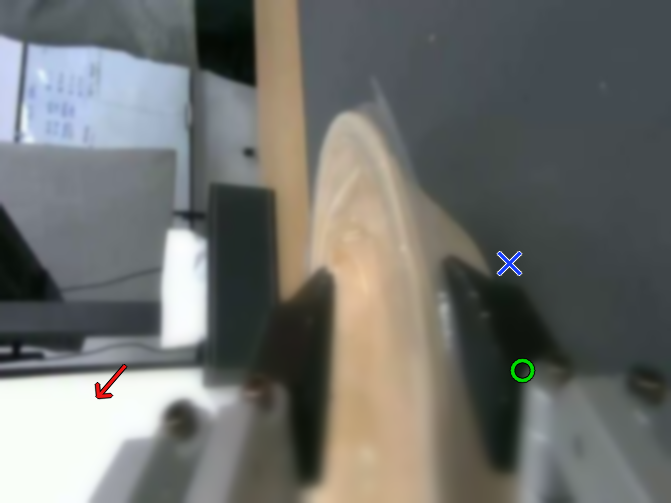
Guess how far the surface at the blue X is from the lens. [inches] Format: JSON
{"result_in": 6.8}
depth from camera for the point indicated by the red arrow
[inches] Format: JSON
{"result_in": 21.8}
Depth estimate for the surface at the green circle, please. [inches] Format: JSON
{"result_in": 3.4}
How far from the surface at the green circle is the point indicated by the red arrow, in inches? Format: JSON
{"result_in": 23.6}
